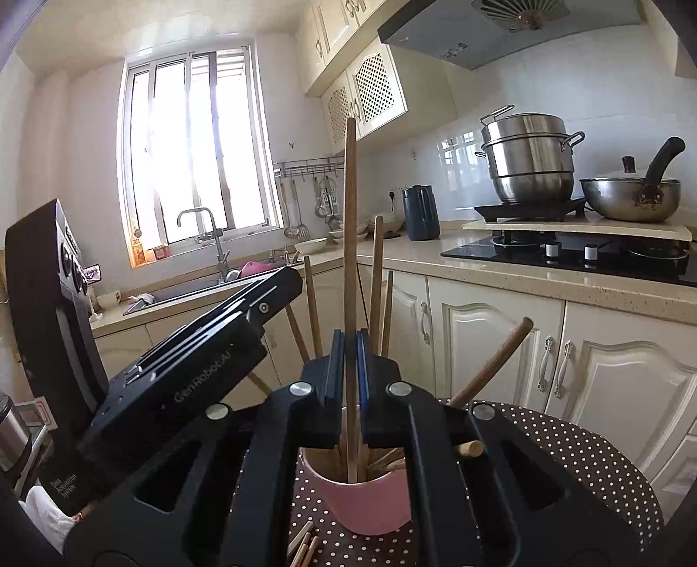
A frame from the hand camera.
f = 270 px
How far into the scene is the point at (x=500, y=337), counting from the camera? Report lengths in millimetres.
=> 541 millimetres
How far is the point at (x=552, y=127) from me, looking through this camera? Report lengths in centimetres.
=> 47.6 centimetres
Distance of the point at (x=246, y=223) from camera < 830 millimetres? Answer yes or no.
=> No
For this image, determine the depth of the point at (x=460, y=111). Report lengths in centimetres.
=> 103.4 centimetres
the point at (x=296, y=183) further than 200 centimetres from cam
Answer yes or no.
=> No
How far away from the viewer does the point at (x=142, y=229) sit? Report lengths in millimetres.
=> 1202 millimetres
